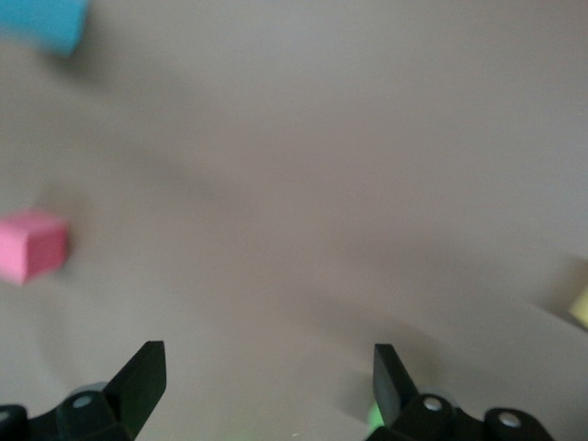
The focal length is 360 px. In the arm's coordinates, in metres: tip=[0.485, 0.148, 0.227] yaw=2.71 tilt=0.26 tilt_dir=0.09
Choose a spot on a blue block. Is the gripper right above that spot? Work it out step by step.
Blue block: pixel (48, 23)
Spot straight below the gripper: (332, 225)
Error right in the image ≈ -0.288 m
Error up in the image ≈ 0.211 m
Image right, in the arm's axes = (cos(yaw), sin(yaw)) = (cos(2.71), sin(2.71)) = (-0.908, 0.418)
Image up, in the arm's axes = (-sin(yaw), cos(yaw)) = (-0.418, -0.908)
Move = error right × image right + error up × image up = -0.288 × (-0.908, 0.418) + 0.211 × (-0.418, -0.908) = (0.173, -0.312) m
New position = tip + move = (0.485, 0.148) + (0.173, -0.312) = (0.658, -0.164) m
Distance to move = √(0.173² + (-0.312)²) = 0.357 m
Lined up (within 0.02 m)? 0.357 ≥ 0.02, so no
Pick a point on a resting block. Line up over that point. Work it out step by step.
Resting block: pixel (33, 234)
Spot straight below the gripper: (332, 225)
Error right in the image ≈ -0.344 m
Error up in the image ≈ -0.013 m
Image right, in the arm's axes = (cos(yaw), sin(yaw)) = (cos(2.71), sin(2.71)) = (-0.908, 0.418)
Image up, in the arm's axes = (-sin(yaw), cos(yaw)) = (-0.418, -0.908)
Move = error right × image right + error up × image up = -0.344 × (-0.908, 0.418) + (-0.013) × (-0.418, -0.908) = (0.318, -0.132) m
New position = tip + move = (0.485, 0.148) + (0.318, -0.132) = (0.803, 0.016) m
Distance to move = √(0.318² + (-0.132)²) = 0.344 m
Already lined up (within 0.02 m)? 0.344 ≥ 0.02, so no
